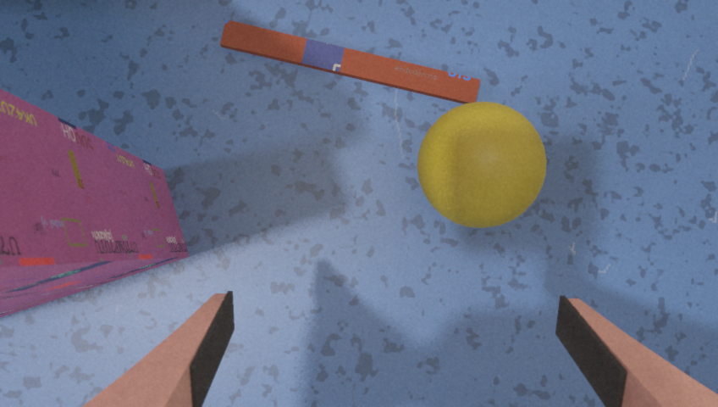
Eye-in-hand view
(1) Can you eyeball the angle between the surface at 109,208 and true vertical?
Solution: 0°
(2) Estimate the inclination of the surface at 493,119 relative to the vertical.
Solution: 55°
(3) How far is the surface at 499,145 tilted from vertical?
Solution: 81°
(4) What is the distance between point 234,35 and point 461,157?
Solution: 9.1 centimetres
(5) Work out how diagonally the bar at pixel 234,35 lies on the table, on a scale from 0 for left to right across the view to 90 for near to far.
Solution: 12°
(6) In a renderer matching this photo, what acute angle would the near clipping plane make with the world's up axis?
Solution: 84°
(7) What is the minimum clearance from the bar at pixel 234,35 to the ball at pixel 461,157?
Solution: 1.0 centimetres
